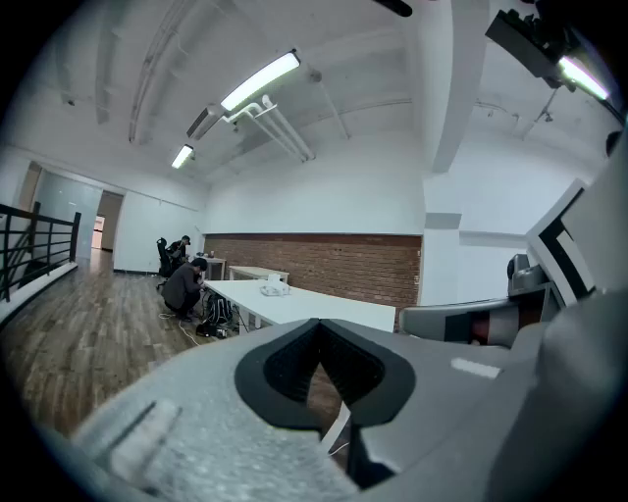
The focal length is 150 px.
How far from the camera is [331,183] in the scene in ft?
6.922

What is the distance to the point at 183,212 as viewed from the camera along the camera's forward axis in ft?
11.095

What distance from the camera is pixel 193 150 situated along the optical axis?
237.4 cm

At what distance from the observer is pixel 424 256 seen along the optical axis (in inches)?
56.04

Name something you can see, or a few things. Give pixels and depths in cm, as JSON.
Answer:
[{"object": "person", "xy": [185, 290], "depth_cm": 148.9}]

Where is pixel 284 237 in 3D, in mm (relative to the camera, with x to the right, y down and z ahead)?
(-553, -199, 2545)

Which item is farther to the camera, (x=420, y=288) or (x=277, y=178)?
(x=277, y=178)

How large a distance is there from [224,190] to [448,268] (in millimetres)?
4901

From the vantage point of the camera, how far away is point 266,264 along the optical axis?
264.8 centimetres

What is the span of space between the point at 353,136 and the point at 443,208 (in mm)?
1763

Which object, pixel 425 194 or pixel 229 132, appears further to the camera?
pixel 229 132

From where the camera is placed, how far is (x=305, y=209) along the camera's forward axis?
7.389ft

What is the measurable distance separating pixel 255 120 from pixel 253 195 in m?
1.611

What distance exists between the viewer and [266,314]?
1.896 feet

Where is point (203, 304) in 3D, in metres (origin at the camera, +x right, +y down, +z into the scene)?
(-1.703, 0.843, 1.862)

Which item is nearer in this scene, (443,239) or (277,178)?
(443,239)

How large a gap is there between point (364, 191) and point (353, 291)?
53.38 inches

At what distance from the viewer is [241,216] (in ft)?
9.765
